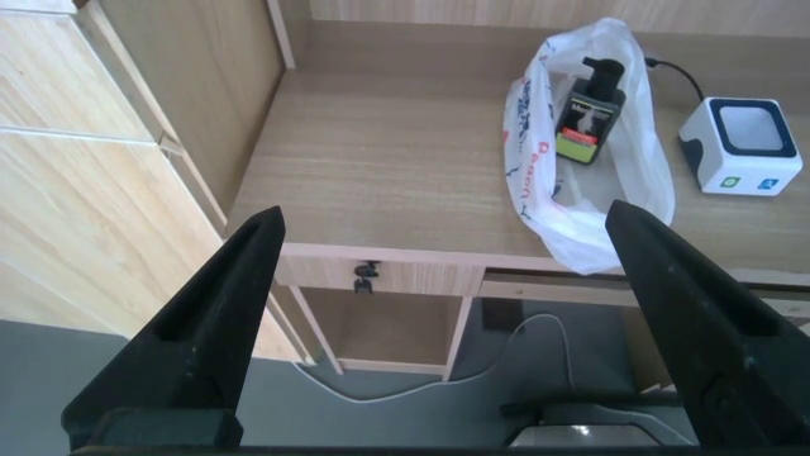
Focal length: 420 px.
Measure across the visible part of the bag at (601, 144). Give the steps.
Physical size: about 16.9 cm
Edges: (505, 167), (654, 133)
Size in pixels = sqrt((654 - 505)^2 + (167 - 133)^2) = 153 px
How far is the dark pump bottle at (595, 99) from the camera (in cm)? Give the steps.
Physical size: about 12.9 cm
Edges: (570, 159), (612, 60)
Size in pixels = sqrt((612 - 570)^2 + (159 - 60)^2) = 108 px
Distance = focal length * physical size / size in pixels = 420 * 12.9 / 108 = 50.2 cm
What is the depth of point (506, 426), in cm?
103.6
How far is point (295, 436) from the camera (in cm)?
102.4
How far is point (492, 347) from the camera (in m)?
1.139
